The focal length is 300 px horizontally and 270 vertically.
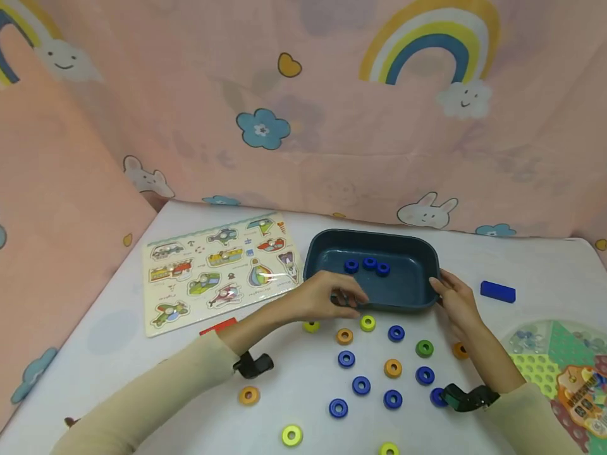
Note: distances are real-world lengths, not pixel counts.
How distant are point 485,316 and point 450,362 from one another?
4.90 inches

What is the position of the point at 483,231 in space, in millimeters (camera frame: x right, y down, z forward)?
(404, 9, 629)

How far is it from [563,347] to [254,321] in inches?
20.46

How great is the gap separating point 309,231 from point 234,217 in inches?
7.23

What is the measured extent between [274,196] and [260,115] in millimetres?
216

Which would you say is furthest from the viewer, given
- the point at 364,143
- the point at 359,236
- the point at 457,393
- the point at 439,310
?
the point at 359,236

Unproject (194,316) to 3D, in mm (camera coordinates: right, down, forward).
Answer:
(-193, 178, 564)

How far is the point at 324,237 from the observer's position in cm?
60.4

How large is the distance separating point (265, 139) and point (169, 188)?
32.1cm

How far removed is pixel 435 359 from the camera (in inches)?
18.96

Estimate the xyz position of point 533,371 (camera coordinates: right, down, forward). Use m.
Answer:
(0.371, 0.260, 0.441)

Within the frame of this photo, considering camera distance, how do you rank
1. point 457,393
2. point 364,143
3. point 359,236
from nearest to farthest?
1. point 457,393
2. point 364,143
3. point 359,236

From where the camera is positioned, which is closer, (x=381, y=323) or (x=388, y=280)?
(x=381, y=323)

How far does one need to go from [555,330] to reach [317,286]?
1.470ft

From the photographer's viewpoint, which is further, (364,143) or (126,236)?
(126,236)

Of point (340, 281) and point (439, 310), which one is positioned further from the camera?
point (439, 310)

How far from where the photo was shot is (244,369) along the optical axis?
0.415m

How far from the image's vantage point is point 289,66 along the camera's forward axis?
1.358 ft

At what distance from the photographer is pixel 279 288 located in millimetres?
591

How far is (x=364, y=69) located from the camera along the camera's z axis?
0.395 m

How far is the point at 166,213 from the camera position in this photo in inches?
29.23

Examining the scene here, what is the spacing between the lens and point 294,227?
2.265ft

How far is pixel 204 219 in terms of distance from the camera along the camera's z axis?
725mm
